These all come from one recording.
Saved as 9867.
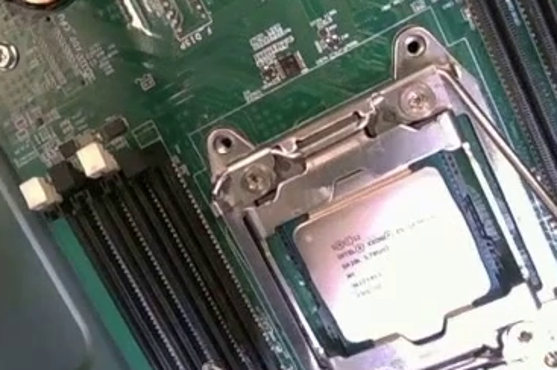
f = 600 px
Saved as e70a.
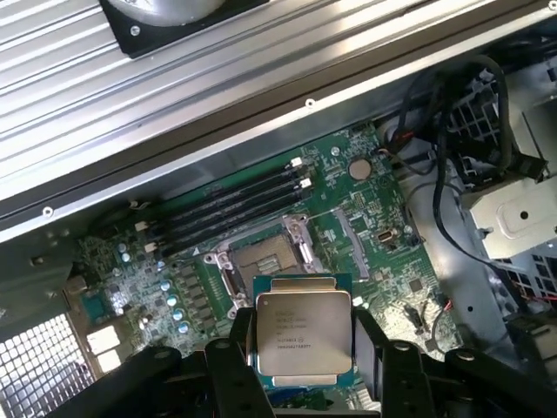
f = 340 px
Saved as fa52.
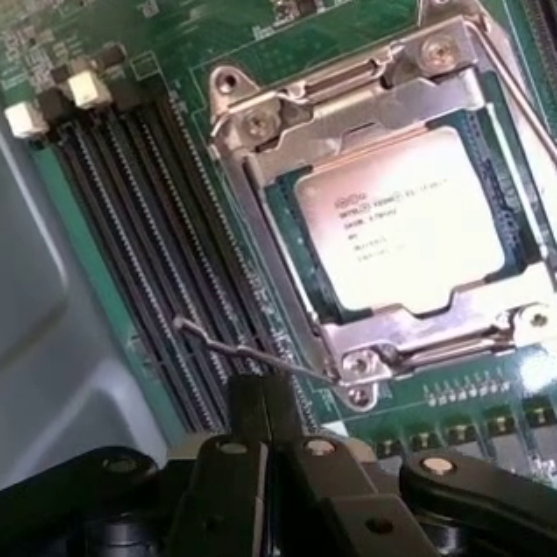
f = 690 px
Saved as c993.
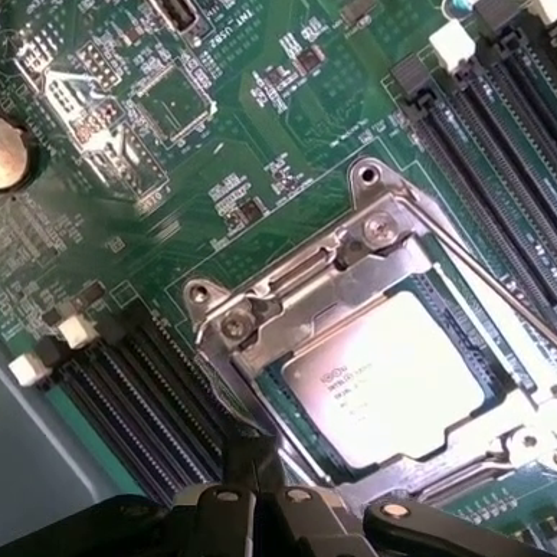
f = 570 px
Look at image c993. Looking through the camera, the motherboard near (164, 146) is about 157 mm away.
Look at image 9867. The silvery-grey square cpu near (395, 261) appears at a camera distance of 162 mm.
